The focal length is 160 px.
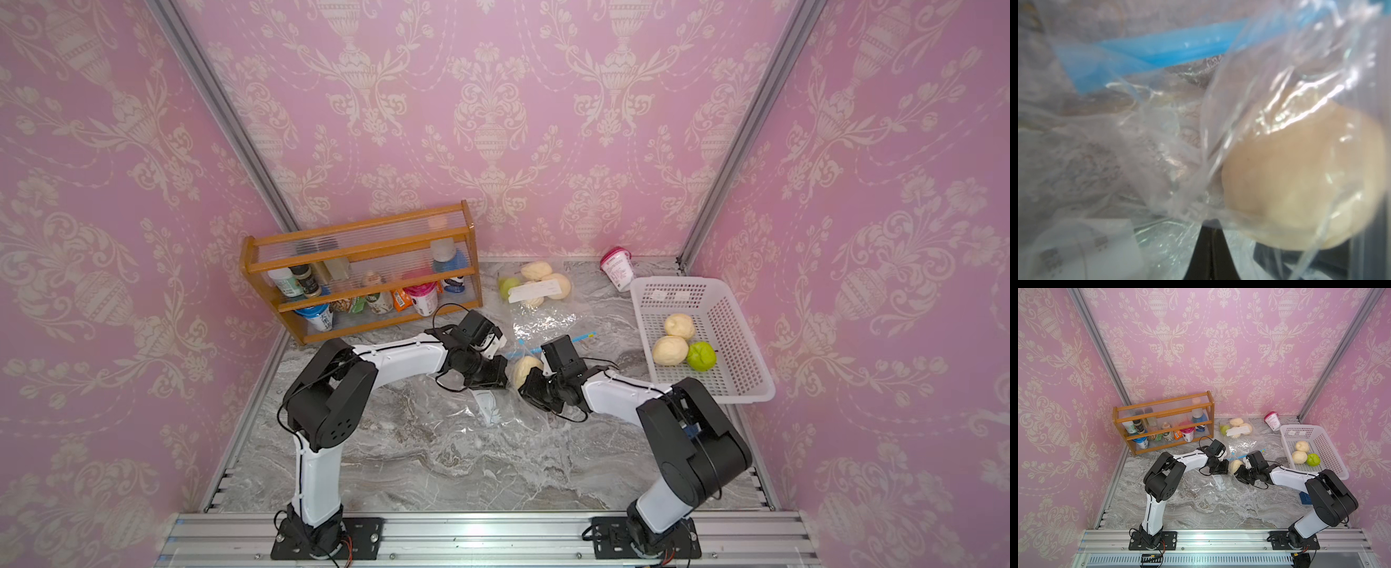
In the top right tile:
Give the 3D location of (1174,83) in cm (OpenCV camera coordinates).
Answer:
(-1.5, -2.6, 7.9)

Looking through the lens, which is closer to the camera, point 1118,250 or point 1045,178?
point 1045,178

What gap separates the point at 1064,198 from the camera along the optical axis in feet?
0.217

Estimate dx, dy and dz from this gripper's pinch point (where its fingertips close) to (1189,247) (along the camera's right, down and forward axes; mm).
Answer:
(-15, 21, 16)

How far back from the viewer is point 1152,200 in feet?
0.288

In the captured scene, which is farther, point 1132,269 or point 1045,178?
point 1132,269

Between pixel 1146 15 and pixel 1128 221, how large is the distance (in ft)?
0.298

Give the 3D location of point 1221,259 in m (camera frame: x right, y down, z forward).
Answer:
(0.007, 0.046, 0.065)

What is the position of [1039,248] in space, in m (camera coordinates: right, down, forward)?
(-0.065, 0.040, 0.066)

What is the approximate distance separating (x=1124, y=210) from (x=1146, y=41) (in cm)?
7.5

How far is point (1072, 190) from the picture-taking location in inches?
2.64

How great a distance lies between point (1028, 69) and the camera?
5.3 cm

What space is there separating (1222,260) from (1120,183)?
55 mm

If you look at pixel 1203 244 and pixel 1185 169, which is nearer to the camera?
pixel 1203 244

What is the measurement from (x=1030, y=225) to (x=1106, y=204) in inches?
0.94

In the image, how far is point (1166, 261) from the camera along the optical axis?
0.339 ft

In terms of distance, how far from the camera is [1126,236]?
8.4cm

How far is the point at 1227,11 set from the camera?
0.269 ft

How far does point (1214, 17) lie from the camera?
80mm

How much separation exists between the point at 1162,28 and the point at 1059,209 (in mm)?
82

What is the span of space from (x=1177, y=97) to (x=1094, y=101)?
3.5cm

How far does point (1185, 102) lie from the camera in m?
0.084

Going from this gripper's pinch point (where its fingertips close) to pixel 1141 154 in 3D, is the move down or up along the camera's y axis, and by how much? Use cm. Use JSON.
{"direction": "up", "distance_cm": 4.2}

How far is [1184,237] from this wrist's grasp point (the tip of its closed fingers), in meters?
0.024
